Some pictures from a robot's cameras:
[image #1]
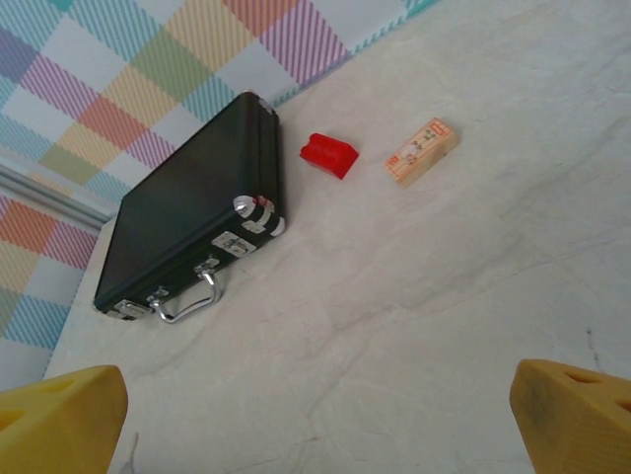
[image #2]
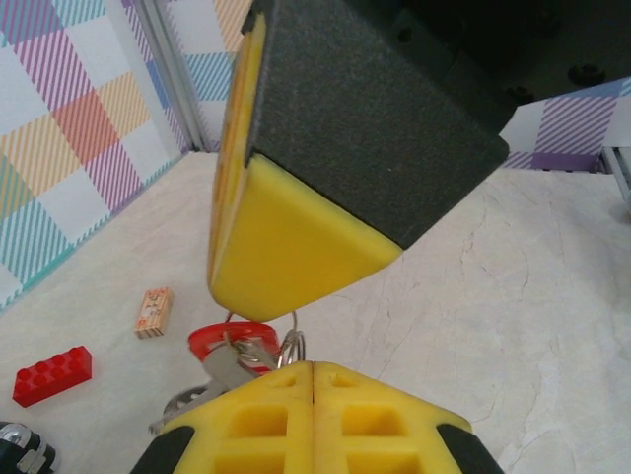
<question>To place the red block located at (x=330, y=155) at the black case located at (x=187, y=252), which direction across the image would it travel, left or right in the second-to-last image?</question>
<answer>Left.</answer>
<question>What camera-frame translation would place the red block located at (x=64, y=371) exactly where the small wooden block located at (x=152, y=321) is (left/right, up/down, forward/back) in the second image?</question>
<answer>Right by 7.1 centimeters, then up by 4.1 centimeters, then forward by 3.9 centimeters.</answer>
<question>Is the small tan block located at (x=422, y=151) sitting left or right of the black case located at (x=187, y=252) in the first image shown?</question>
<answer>Right.</answer>
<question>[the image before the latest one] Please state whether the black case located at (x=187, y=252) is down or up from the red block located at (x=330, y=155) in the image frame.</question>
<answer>Down.</answer>
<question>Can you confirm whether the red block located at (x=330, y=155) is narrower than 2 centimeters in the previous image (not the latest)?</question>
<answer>No.</answer>
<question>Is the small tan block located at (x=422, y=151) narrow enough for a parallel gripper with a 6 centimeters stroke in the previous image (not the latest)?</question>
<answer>Yes.</answer>
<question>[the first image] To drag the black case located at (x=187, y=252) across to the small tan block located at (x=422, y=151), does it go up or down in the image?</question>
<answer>Up.</answer>
